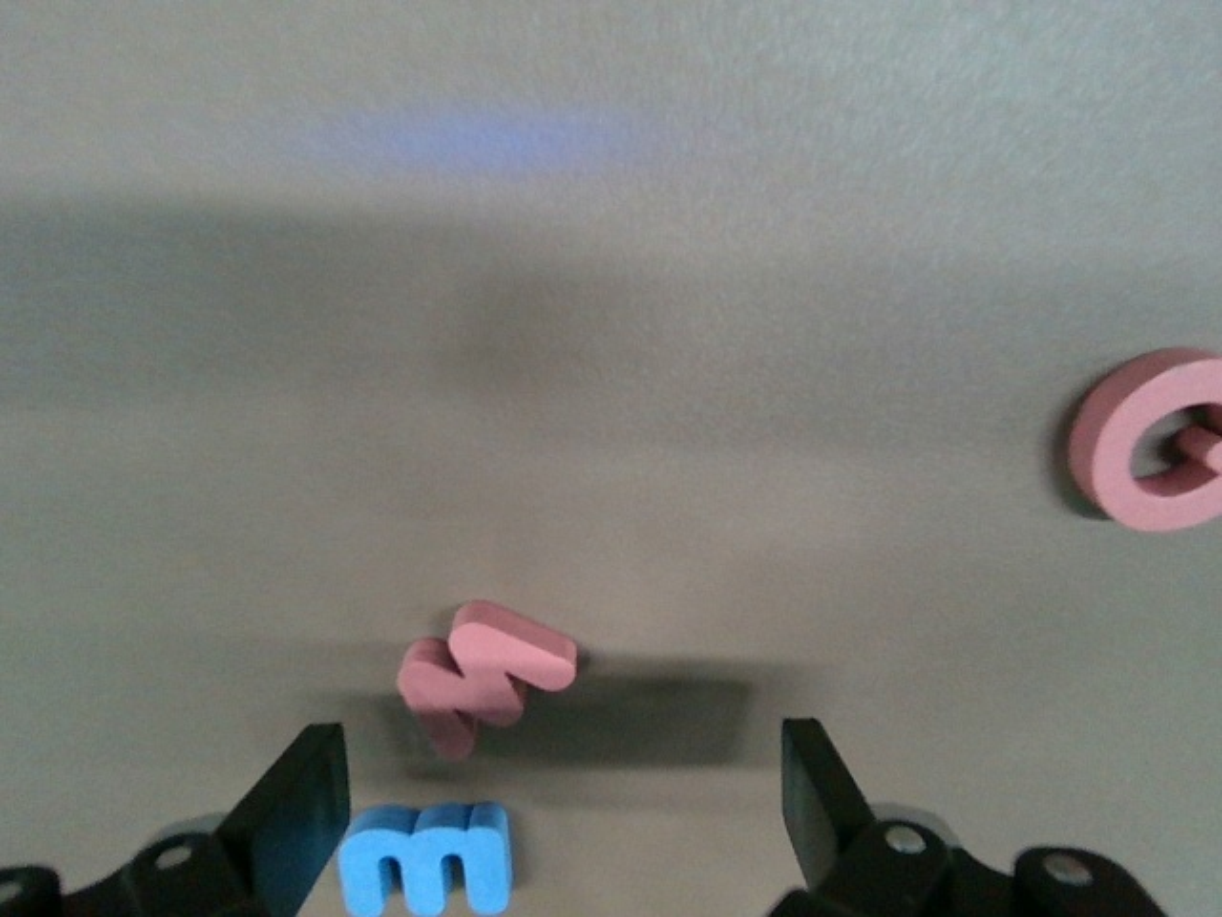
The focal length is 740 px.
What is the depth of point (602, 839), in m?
0.173
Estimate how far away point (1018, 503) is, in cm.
14.0
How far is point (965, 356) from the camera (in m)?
0.130
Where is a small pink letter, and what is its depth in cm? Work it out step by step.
Pixel: (1159, 383)
Edges: (1145, 356), (1145, 530)
Apparent size = 530 - 356 = 174 px
Real size ≈ 3.2 cm
Depth = focal length * real size / apparent size = 740 * 3.2 / 174 = 13.6 cm
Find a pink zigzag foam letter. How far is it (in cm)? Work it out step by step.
Pixel: (472, 679)
Edges: (417, 714), (544, 626)
Apparent size = sqrt((544 - 417)^2 + (714 - 626)^2) = 155 px
Real size ≈ 3.1 cm
Depth = focal length * real size / apparent size = 740 * 3.1 / 155 = 14.8 cm
